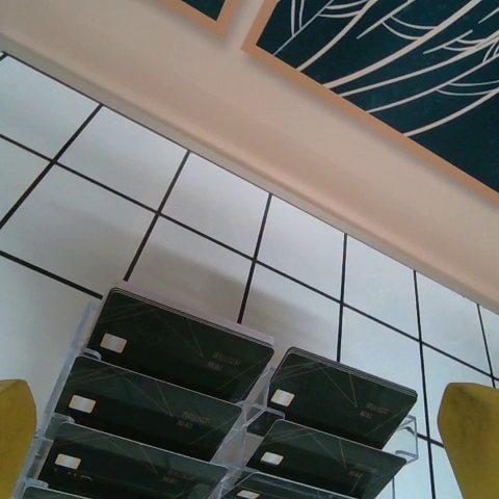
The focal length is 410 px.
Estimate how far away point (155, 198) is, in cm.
38.1
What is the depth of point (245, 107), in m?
0.430
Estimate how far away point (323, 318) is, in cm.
38.9
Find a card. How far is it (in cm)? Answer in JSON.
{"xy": [111, 399], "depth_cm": 19.7}
